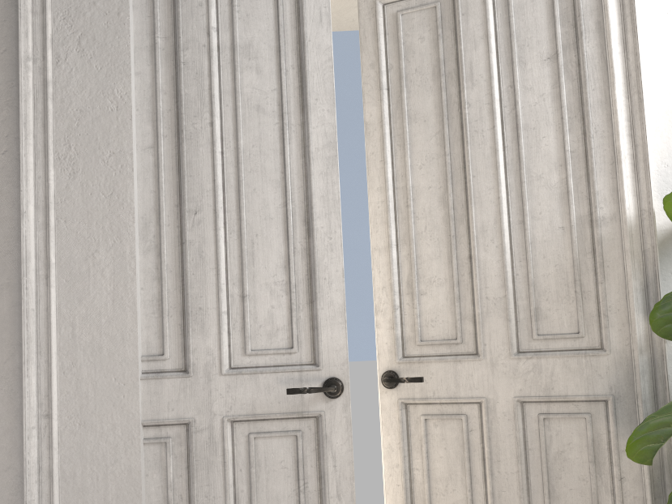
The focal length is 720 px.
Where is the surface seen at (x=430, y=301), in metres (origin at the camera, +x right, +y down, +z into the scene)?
(0.40, 0.21, 3.04)

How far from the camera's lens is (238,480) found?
2681mm

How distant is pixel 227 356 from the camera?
273 centimetres

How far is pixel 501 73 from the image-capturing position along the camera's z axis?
9.89 ft

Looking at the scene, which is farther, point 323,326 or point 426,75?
point 426,75

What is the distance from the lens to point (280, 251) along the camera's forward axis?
279cm

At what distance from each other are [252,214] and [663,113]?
164 centimetres

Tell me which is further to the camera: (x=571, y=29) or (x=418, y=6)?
(x=418, y=6)

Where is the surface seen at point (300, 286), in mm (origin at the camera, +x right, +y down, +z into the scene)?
(-137, 133, 2768)

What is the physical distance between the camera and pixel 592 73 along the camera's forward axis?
2838 millimetres

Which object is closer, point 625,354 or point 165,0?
point 625,354

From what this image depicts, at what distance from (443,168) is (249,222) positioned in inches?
34.5

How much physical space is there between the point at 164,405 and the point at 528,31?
2.09 metres

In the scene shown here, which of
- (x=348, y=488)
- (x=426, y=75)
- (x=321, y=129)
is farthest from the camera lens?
(x=426, y=75)

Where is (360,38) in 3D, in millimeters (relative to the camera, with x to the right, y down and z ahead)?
(111, -963, 3284)

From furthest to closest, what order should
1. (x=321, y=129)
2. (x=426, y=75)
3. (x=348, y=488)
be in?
(x=426, y=75) > (x=321, y=129) > (x=348, y=488)

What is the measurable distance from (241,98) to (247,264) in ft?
2.16

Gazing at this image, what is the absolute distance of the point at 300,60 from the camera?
9.45 feet

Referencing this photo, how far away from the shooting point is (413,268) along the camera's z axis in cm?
308

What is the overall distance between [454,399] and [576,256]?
2.49 ft

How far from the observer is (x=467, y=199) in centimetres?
302

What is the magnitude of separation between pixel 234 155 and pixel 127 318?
750mm

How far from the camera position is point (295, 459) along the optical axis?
8.82 ft
